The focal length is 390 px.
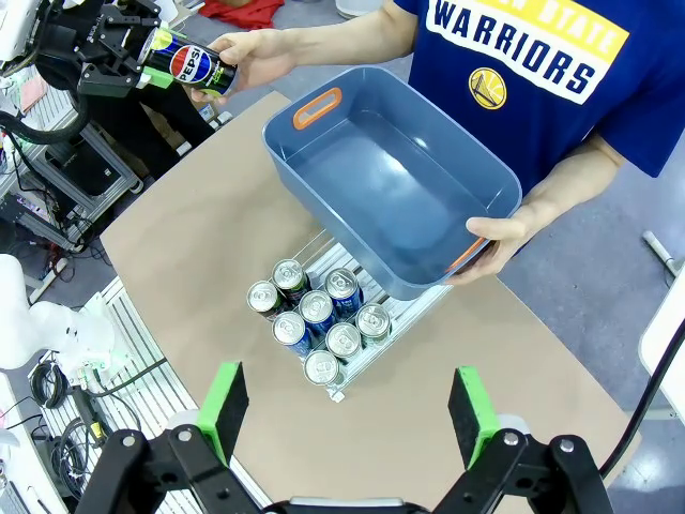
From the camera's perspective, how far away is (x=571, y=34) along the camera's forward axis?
34.6 cm

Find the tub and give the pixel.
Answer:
(391, 177)

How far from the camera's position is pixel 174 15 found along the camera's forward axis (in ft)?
4.023

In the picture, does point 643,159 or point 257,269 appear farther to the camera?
point 257,269

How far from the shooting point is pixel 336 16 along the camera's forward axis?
88.78 inches

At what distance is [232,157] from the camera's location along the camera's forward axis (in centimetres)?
87.1

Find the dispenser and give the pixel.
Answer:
[412, 305]

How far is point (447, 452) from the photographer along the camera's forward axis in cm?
61.1

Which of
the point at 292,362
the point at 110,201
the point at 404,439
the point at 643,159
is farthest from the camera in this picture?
the point at 110,201

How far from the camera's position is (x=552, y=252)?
155.3 cm

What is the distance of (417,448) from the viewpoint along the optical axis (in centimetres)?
62.0

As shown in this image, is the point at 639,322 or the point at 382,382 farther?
the point at 639,322

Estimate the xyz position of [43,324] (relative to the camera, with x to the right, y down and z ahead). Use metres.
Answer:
(-0.629, 0.123, 0.631)

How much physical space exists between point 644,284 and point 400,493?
5.299 ft

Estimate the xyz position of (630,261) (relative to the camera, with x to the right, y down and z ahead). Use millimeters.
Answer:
(1385, -22, 1478)

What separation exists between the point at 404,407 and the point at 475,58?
0.581m

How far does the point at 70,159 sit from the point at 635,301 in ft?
10.359

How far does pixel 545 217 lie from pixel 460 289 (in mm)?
293

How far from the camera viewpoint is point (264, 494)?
62.5 centimetres
